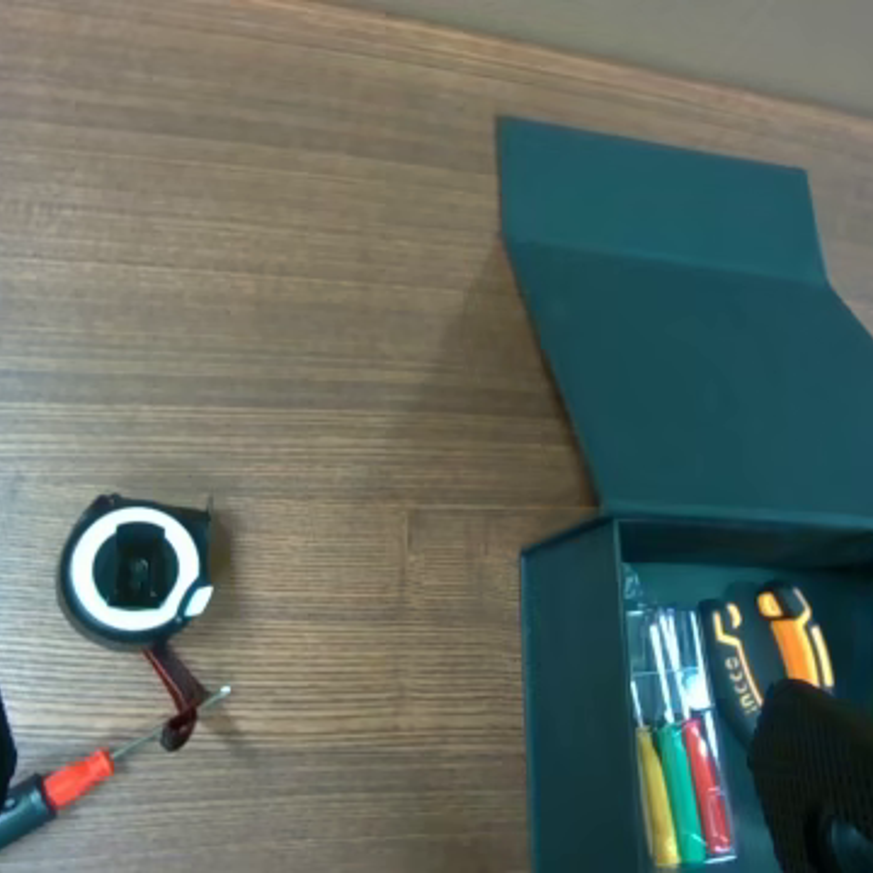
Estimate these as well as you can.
### Someone sharing the camera's viewpoint is told to glance toward the tape measure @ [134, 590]. With 12 o'clock straight ahead, should they glance nearer 9 o'clock or 3 o'clock?
9 o'clock

### If a plan requires the tape measure to be right of the gripper in the camera view, is that requirement met?
no

